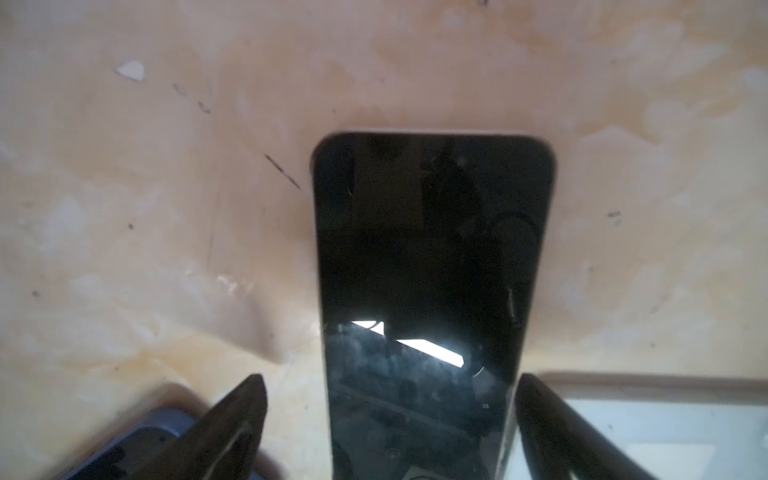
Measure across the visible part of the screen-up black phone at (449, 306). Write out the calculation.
True size ~ 7.6 cm
Endpoints: (320, 306), (530, 306)
Apparent size = 530 - 320 = 210 px
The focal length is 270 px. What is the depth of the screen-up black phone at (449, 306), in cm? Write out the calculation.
Distance from the camera = focal length * true size / apparent size = 270 * 7.6 / 210 = 9.8 cm
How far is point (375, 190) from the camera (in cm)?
8.5
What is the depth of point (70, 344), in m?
0.101
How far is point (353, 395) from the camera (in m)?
0.107
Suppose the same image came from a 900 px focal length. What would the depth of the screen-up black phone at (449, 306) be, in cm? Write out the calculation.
Distance from the camera = focal length * true size / apparent size = 900 * 7.6 / 210 = 32.6 cm
